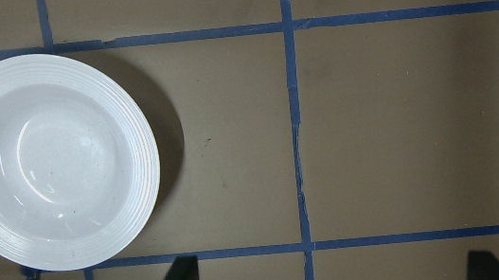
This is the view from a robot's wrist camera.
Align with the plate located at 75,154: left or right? left
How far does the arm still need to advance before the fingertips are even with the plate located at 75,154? about 30.1 centimetres
